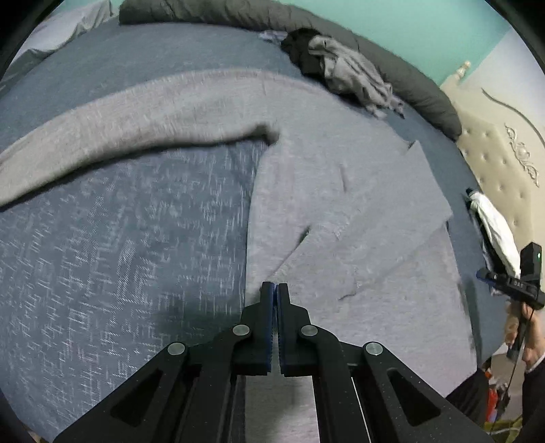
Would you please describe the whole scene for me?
A greyish-brown long-sleeved top is spread out on a bed with a dark, patterned cover. A dark gripper reaches in from the bottom, and a hand is visible with another dark gripper at the right. Behind the top are some bunched-up cloth, a long dark roll of bedding and a cream padded headboard.
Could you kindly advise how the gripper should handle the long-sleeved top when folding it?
Pinch an edge and lift gently
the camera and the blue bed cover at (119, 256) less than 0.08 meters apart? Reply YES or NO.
NO.
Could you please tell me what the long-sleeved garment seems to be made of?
Soft, stretchy fabric
